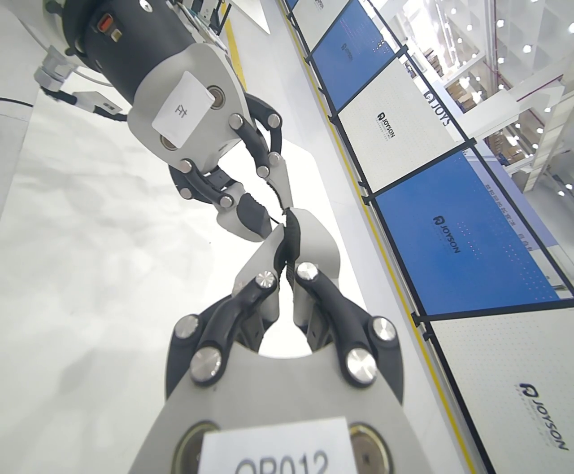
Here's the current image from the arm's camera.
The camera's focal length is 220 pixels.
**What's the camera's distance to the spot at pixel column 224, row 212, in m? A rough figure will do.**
0.15 m

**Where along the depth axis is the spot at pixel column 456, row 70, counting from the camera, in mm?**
3488 mm

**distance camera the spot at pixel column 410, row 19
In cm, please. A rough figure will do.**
327 cm

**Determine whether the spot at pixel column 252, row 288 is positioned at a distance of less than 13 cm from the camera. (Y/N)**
Y

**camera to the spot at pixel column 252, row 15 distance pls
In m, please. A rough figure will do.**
1.02 m

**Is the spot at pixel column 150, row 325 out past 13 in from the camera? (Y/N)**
N

